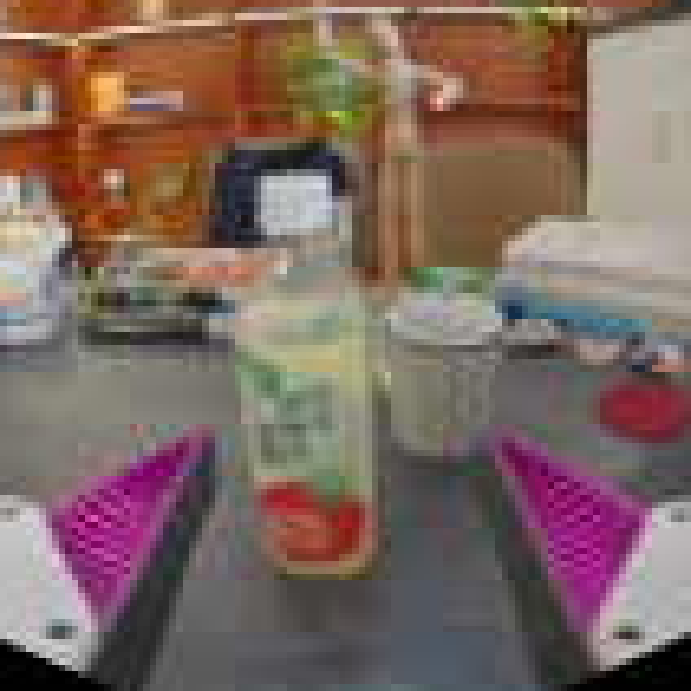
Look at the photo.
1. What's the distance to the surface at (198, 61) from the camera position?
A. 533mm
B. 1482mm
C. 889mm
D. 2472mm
D.
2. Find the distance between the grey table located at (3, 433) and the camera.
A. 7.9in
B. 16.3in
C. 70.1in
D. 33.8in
B.
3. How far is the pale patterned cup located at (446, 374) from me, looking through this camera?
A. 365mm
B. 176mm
A.
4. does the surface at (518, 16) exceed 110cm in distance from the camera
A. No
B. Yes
B.
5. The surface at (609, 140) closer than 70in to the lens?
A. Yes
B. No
A.
